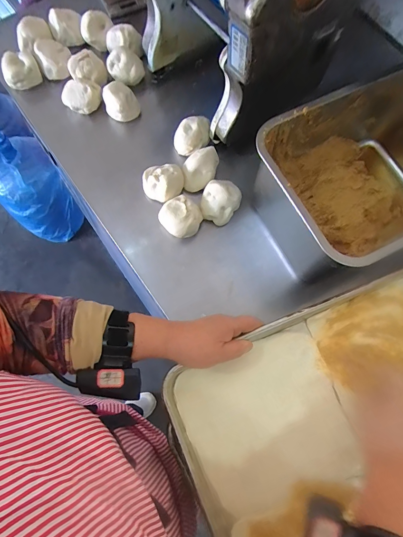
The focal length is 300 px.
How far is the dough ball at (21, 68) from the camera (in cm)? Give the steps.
Endpoints: (1, 71), (41, 71)
Actual size: about 8.4 cm
Size in the image = 41 - 1 = 40 px
Depth = focal length * actual size / size in the image = 300 * 8.4 / 40 = 63.0 cm
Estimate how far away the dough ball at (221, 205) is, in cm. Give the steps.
Endpoints: (220, 180), (220, 226)
Actual size: about 8.9 cm
Size in the image = 226 - 180 = 46 px
Depth = focal length * actual size / size in the image = 300 * 8.9 / 46 = 58.0 cm
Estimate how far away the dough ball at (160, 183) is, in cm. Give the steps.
Endpoints: (142, 183), (184, 183)
Actual size: about 8.1 cm
Size in the image = 184 - 142 = 42 px
Depth = focal length * actual size / size in the image = 300 * 8.1 / 42 = 57.9 cm
